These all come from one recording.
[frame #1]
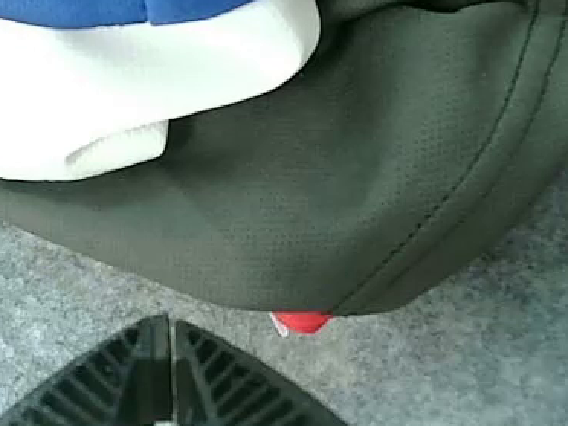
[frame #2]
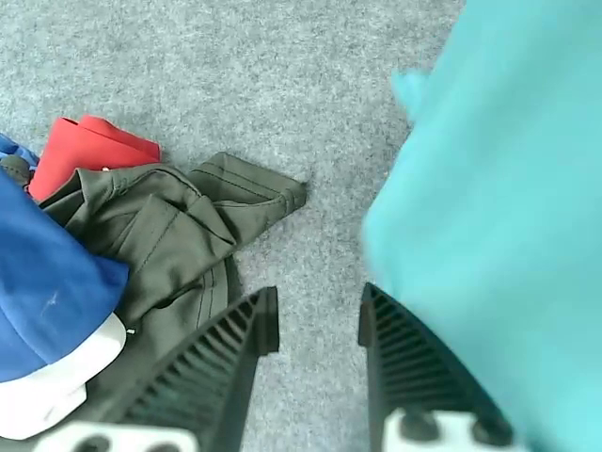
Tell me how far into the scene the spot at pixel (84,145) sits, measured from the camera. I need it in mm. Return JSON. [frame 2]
{"result_mm": 251}

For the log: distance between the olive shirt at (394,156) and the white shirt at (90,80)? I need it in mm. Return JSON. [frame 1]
{"result_mm": 65}

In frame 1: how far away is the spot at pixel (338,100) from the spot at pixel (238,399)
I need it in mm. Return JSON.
{"result_mm": 75}

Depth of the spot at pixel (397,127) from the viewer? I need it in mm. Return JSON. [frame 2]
{"result_mm": 286}

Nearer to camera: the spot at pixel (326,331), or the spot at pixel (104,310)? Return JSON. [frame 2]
{"result": "spot at pixel (104,310)"}

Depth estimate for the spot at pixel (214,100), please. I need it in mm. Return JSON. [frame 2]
{"result_mm": 307}

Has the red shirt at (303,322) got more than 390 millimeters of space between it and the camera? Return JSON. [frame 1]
{"result": false}

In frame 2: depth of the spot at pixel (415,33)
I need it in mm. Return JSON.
{"result_mm": 297}

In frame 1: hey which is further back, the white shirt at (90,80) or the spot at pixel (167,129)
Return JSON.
{"result": "spot at pixel (167,129)"}

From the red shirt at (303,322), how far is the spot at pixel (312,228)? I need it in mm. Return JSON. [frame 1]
{"result_mm": 30}

